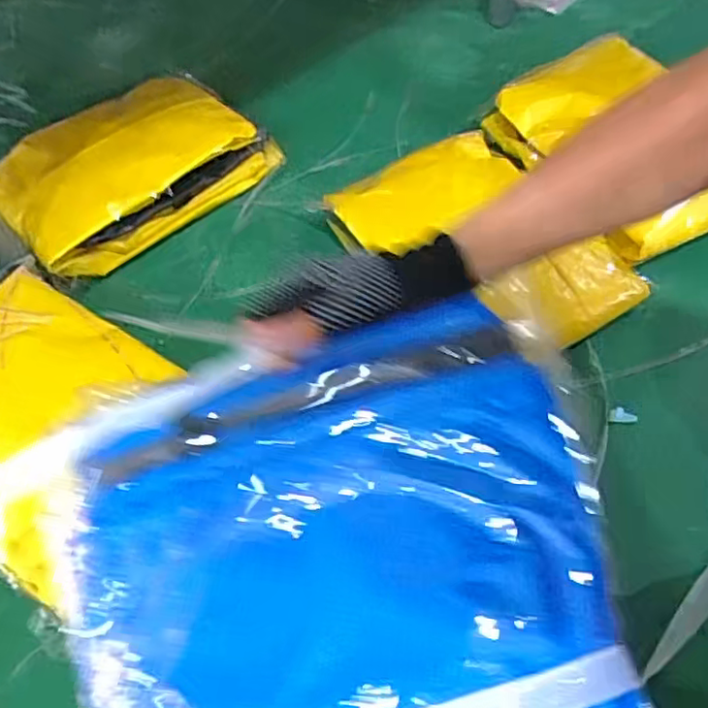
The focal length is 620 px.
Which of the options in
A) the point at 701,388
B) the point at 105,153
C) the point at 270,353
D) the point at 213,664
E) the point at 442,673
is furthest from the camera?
the point at 105,153

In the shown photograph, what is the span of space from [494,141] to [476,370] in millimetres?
618

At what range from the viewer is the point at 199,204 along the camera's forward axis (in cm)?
84.0

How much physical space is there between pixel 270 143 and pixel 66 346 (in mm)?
388

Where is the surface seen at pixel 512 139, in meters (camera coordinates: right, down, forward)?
(0.212, -0.288, 0.807)

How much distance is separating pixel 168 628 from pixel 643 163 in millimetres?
342

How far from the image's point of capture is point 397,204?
712mm

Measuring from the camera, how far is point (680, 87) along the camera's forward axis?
319mm

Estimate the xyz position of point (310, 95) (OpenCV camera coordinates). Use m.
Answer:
(-0.067, -0.404, 0.953)

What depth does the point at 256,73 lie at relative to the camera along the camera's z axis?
104.9cm

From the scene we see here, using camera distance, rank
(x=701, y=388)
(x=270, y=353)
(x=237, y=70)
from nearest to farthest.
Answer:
(x=270, y=353), (x=701, y=388), (x=237, y=70)

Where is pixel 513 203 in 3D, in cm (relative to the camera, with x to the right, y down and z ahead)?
(9.2, -8.7, 34.8)

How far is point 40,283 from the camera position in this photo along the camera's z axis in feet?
2.280

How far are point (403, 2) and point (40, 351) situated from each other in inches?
35.36

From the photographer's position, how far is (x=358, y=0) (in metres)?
1.136

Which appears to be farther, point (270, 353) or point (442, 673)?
point (270, 353)

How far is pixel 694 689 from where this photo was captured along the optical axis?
1.701ft

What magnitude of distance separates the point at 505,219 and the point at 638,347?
1.300ft

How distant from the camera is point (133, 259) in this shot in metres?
0.813

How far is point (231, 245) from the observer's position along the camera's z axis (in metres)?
0.825

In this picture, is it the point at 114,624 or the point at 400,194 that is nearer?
the point at 114,624

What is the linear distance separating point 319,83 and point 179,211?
1.013 feet

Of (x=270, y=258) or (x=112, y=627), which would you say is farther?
(x=270, y=258)
